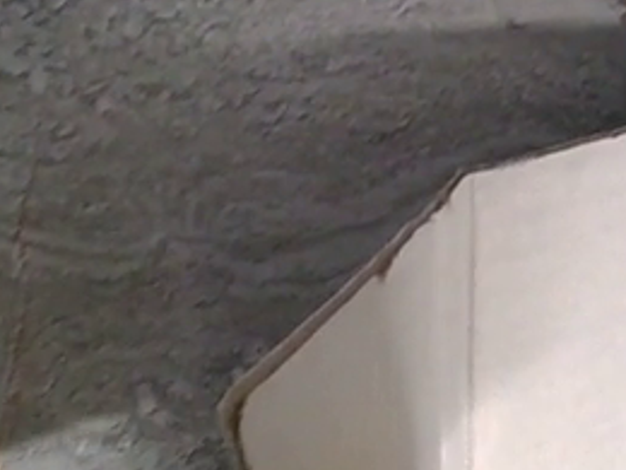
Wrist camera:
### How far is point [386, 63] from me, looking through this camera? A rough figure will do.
approximately 4 inches

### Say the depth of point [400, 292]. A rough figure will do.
approximately 4 inches

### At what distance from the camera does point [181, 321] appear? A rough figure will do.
approximately 4 inches

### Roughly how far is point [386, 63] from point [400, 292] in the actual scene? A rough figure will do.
approximately 1 inch

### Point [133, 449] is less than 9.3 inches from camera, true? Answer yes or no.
yes

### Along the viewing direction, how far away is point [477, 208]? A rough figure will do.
approximately 4 inches

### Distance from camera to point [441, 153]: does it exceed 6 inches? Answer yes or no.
no

